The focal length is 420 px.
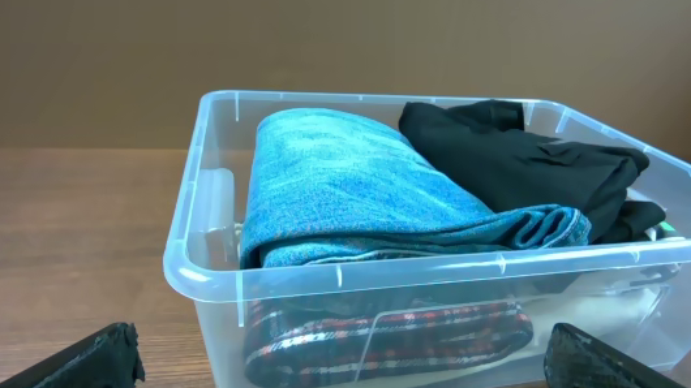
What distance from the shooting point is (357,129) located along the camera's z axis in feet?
1.172

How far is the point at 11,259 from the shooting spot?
368 millimetres

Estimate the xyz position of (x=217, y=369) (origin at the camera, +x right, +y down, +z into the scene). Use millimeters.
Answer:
(-63, 86, 206)

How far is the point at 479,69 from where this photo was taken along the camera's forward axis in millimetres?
614

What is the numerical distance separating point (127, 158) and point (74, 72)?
12.0cm

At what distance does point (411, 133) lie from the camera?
15.73 inches

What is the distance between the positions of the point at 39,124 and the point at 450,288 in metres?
0.581

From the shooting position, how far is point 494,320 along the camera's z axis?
8.78 inches

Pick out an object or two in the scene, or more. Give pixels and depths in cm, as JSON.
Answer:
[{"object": "red plaid cloth", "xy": [382, 343], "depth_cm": 21.4}]

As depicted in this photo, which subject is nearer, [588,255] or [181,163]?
[588,255]

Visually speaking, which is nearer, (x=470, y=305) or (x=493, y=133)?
(x=470, y=305)

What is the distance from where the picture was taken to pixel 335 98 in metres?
0.417

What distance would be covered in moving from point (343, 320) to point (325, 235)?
43mm

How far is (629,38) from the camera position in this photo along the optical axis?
630 millimetres

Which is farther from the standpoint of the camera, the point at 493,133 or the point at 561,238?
the point at 493,133

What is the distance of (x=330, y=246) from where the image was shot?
8.24 inches

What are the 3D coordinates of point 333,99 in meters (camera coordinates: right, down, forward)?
(-0.012, -0.093, 0.416)

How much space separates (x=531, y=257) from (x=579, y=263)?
1.14 inches
